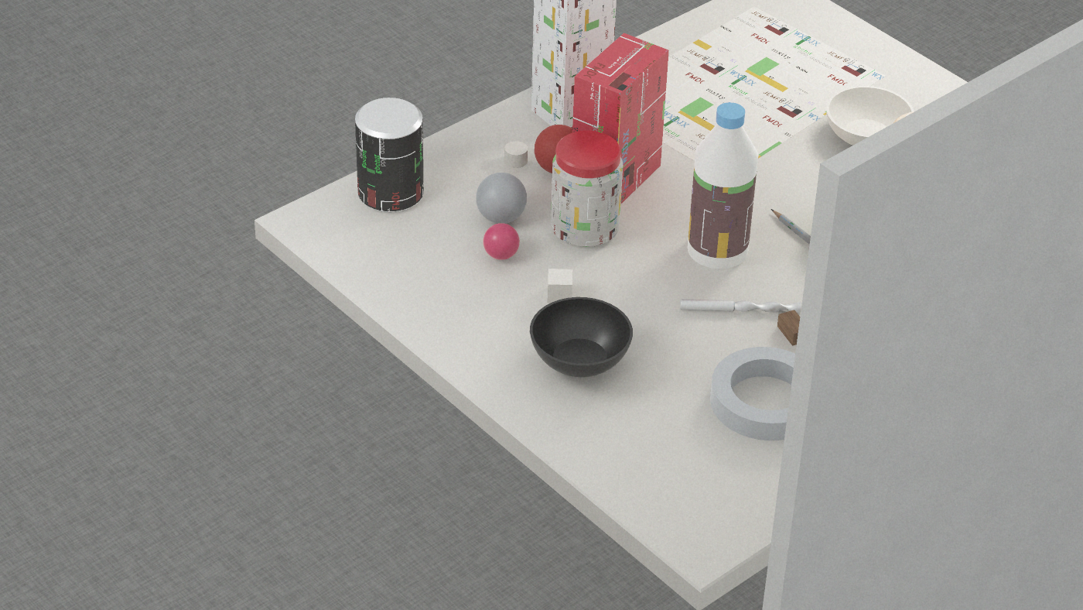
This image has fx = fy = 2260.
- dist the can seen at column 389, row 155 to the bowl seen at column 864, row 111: 0.6 meters
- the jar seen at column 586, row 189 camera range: 2.4 meters
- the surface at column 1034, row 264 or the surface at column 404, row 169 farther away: The surface at column 404, row 169
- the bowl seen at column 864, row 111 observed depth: 2.7 meters
